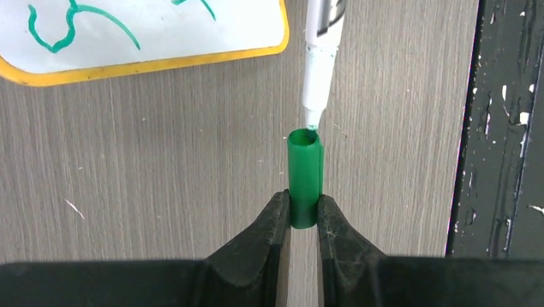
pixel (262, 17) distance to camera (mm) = 291
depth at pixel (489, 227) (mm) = 363
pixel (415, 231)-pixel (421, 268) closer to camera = pixel (421, 268)
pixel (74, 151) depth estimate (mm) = 365
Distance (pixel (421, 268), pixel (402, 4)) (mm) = 344
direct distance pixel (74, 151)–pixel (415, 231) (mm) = 343
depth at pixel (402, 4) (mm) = 326
